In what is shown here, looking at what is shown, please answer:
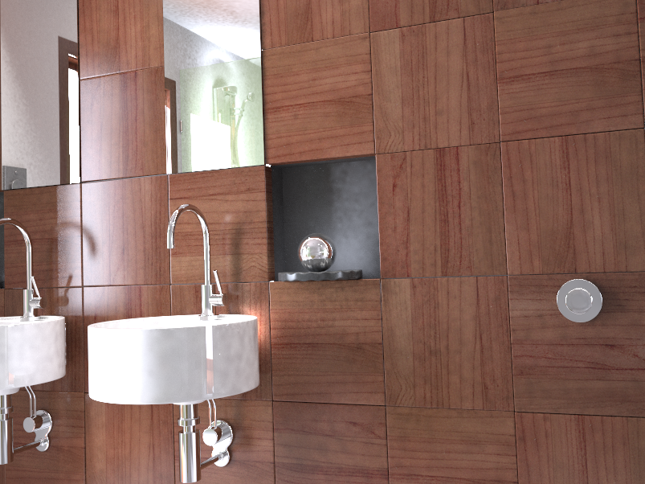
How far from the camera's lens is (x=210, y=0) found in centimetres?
201

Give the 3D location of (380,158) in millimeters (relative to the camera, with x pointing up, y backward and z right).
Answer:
(212, -1813, 148)

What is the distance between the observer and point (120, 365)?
161cm

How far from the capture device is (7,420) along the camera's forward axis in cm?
206

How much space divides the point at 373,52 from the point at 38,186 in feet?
3.76

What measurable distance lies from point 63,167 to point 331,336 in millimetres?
1011

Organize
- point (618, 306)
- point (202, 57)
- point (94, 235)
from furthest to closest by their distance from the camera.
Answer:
1. point (94, 235)
2. point (202, 57)
3. point (618, 306)

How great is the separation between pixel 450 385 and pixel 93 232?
3.78 feet

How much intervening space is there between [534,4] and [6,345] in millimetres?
1580

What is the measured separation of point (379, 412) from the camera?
71.1 inches

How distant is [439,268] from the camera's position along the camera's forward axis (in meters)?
1.75

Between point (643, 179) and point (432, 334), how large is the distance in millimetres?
602

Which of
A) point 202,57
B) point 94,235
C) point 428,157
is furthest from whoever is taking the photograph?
point 94,235

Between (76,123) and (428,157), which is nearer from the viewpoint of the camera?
(428,157)

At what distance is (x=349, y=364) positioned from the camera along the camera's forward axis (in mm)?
1838

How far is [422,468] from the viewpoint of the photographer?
1.76 metres

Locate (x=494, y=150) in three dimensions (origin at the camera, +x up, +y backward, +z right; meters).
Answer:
(0.22, -1.70, 0.41)

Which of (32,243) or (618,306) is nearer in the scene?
(618,306)

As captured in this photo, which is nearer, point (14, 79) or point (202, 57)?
point (202, 57)

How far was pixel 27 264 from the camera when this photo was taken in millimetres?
2183

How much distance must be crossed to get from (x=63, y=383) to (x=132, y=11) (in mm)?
1147

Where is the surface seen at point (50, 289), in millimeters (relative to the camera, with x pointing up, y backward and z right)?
(-148, -2221, -846)

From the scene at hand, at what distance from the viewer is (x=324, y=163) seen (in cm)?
198
